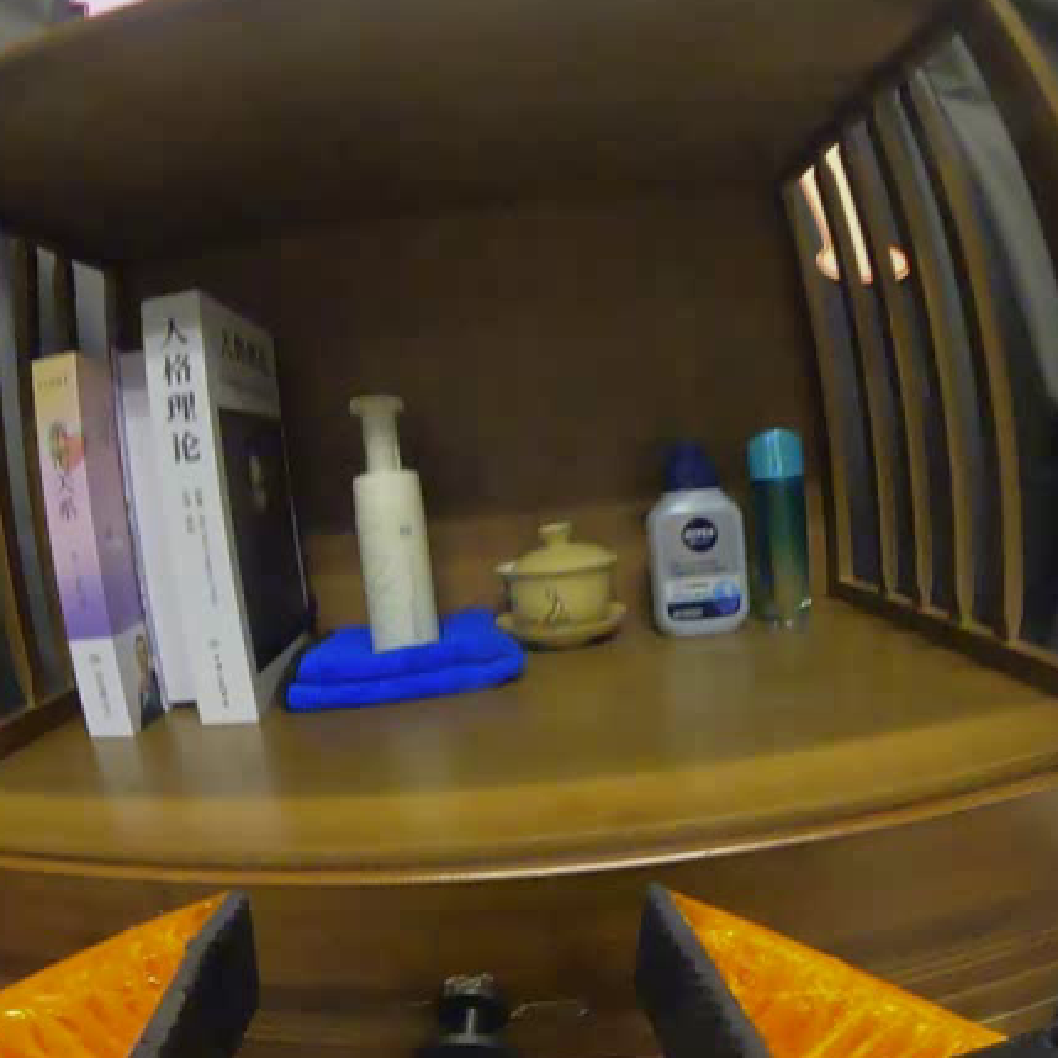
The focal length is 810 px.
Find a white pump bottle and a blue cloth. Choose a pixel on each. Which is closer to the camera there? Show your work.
White pump bottle: pixel (390, 514), depth: about 49.1 cm
Blue cloth: pixel (467, 662), depth: about 44.5 cm
Compare the depths: 44.5 < 49.1
Answer: blue cloth
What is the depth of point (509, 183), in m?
0.503
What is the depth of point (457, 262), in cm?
56.2
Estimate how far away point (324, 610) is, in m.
0.600
